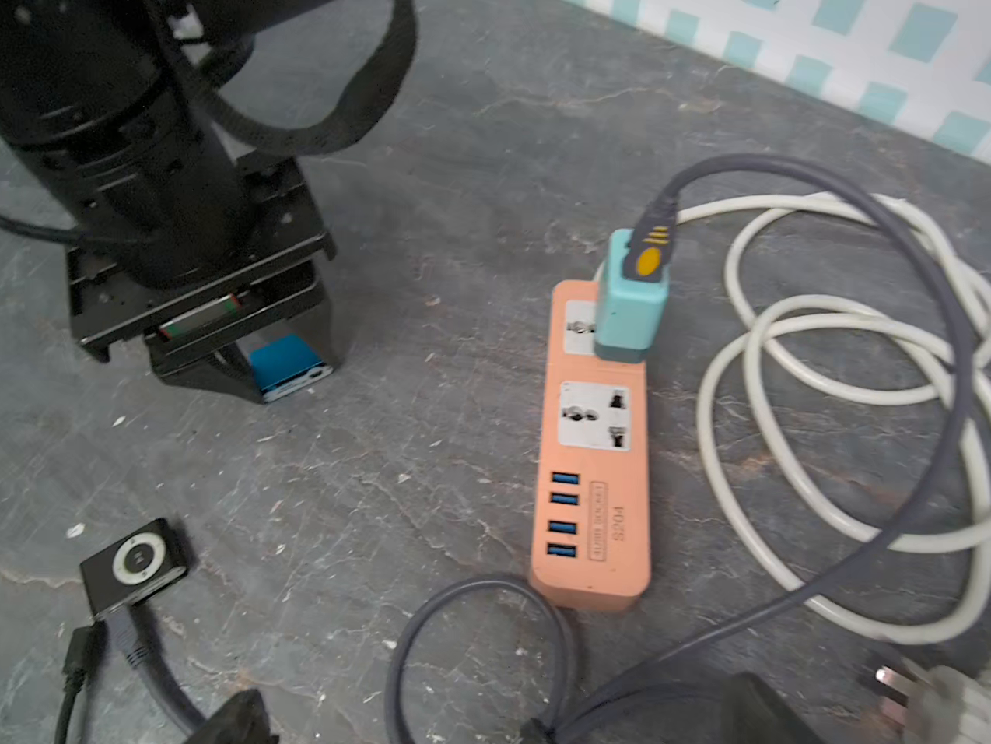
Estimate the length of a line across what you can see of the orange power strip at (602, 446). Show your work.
Actual span ~ 4.9 cm
Opposite edges: (541, 441), (646, 450)
Apparent span = sqrt((646 - 541)**2 + (450 - 441)**2) = 105 px
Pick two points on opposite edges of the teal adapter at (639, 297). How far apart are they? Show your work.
Actual span ~ 2.9 cm
Opposite edges: (599, 292), (666, 301)
Apparent span = sqrt((666 - 599)**2 + (301 - 292)**2) = 68 px
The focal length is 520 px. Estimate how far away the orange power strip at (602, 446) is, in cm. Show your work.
Distance = focal length * actual span / apparent span = 520 * 4.9 / 105 = 24.3 cm
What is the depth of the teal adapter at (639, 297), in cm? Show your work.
Distance = focal length * actual span / apparent span = 520 * 2.9 / 68 = 22.2 cm
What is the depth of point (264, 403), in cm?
29.7
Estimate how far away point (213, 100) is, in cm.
17.1
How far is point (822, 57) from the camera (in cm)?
43.1
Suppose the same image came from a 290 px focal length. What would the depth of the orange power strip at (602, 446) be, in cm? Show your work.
Distance = focal length * actual span / apparent span = 290 * 4.9 / 105 = 13.5 cm
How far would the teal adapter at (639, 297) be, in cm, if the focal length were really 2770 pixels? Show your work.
Distance = focal length * actual span / apparent span = 2770 * 2.9 / 68 = 118.1 cm
